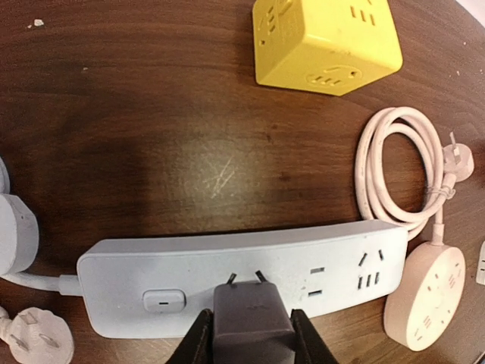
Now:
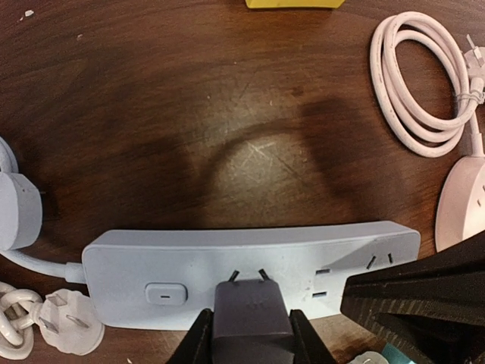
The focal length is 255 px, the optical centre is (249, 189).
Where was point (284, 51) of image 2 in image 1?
[280, 135]
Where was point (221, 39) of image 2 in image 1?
[224, 111]
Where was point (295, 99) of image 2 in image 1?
[281, 184]
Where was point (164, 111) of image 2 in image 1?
[157, 175]
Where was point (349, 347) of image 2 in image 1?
out of view
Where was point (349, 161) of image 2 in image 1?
hidden
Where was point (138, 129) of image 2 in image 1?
[128, 187]
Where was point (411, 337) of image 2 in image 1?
moved
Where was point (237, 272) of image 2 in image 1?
moved
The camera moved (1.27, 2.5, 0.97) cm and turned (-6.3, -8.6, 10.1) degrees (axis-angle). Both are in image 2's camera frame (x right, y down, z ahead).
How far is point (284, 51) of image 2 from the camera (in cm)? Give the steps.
Match in image 1: (280, 135)
Lens distortion: too large to triangulate
Estimated depth ≈ 12.8 cm
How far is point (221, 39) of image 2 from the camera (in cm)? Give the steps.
Match in image 1: (224, 111)
Lens distortion: too large to triangulate
Estimated depth ≈ 12.1 cm
